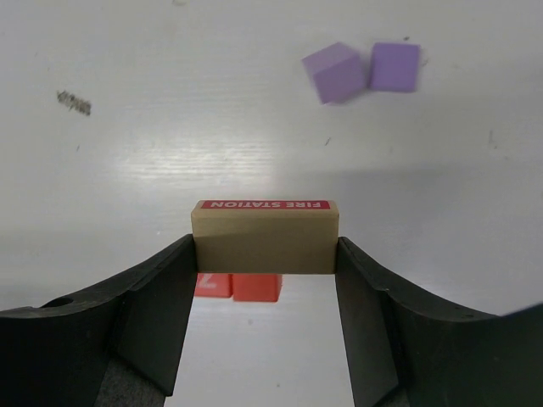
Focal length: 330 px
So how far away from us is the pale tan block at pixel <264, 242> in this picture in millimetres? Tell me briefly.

Along the camera's viewing axis, the pale tan block at pixel <264, 242> is 137 mm out.

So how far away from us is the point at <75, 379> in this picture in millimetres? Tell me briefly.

Along the camera's viewing axis, the point at <75, 379> is 63 mm out.

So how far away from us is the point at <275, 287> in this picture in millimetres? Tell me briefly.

Along the camera's viewing axis, the point at <275, 287> is 209 mm out.

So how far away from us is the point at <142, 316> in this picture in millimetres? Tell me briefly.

Along the camera's viewing axis, the point at <142, 316> is 88 mm out.

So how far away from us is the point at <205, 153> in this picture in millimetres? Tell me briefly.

Along the camera's viewing axis, the point at <205, 153> is 261 mm out.

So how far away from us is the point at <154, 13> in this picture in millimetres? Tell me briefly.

Along the camera's viewing axis, the point at <154, 13> is 249 mm out.

